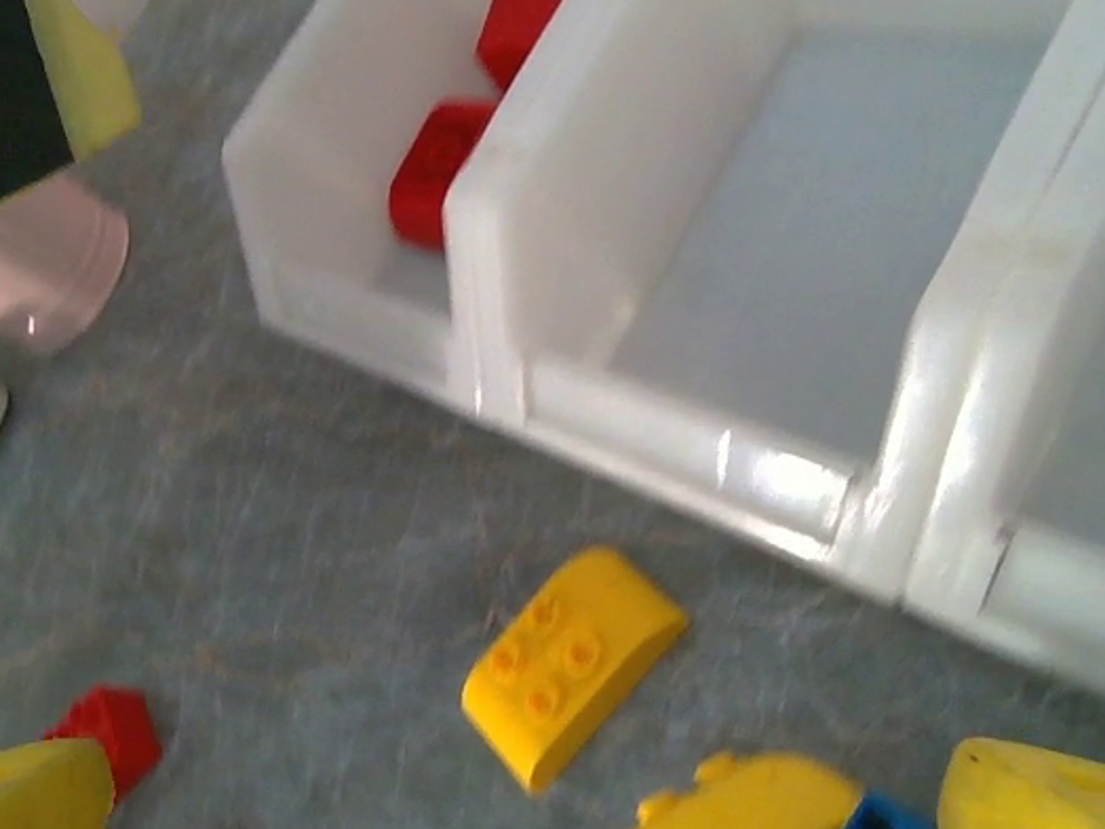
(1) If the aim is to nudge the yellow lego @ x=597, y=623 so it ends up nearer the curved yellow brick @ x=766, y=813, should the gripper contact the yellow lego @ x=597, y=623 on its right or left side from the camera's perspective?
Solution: left
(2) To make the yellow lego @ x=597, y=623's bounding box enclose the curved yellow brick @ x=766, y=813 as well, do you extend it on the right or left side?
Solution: right
